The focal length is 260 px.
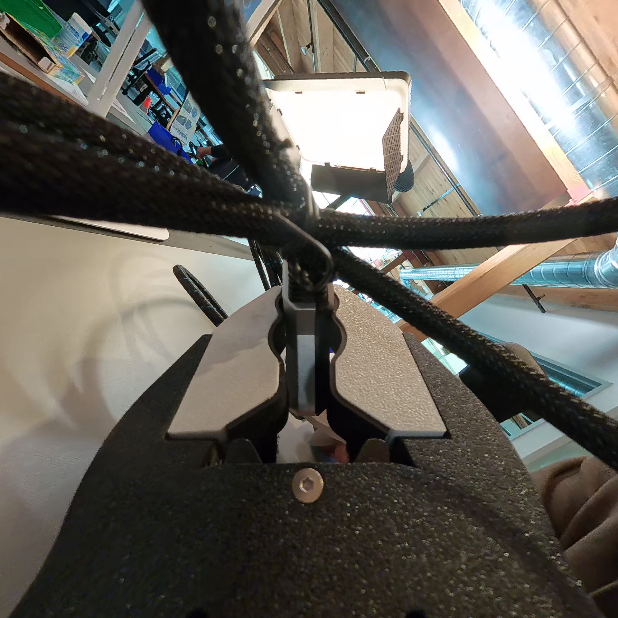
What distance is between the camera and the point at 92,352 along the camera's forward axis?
0.435ft

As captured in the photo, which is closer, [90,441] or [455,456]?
[455,456]

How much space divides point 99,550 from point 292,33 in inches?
268.20

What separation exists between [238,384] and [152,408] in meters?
0.022

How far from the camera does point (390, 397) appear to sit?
7.1 centimetres

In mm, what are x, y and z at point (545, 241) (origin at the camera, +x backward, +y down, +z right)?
(-69, -18, 63)

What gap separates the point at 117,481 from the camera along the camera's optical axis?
2.11 inches

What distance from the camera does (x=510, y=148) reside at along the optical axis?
73.59 inches

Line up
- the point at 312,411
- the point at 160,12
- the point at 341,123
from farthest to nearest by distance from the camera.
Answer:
1. the point at 341,123
2. the point at 312,411
3. the point at 160,12

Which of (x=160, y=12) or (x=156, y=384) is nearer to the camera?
(x=160, y=12)

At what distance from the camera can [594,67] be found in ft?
3.992

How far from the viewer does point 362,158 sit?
601 mm

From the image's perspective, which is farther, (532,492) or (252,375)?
(252,375)

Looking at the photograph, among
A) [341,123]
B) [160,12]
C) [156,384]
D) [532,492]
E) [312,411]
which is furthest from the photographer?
[341,123]

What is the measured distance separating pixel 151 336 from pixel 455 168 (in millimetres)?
2422

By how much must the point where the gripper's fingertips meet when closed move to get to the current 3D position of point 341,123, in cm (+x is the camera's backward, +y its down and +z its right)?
(-37.6, -36.3, 6.7)

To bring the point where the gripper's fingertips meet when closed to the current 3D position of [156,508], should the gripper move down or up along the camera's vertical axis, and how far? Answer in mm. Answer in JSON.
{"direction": "down", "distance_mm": 45}

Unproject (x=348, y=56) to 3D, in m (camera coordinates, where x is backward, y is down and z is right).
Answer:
(-3.843, -3.748, 0.580)

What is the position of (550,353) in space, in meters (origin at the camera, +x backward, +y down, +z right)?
(-2.568, 0.445, 2.390)

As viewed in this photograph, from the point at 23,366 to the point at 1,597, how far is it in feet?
0.238

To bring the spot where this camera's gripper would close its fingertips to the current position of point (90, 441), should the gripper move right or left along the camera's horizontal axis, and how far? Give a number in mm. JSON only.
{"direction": "left", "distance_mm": 91}

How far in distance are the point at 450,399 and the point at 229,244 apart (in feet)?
1.543

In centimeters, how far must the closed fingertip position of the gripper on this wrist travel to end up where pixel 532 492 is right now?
11.3

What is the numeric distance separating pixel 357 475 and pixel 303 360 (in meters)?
0.049

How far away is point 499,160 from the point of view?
1.897 meters

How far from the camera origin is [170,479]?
5.4 cm

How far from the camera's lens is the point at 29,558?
0.077 meters
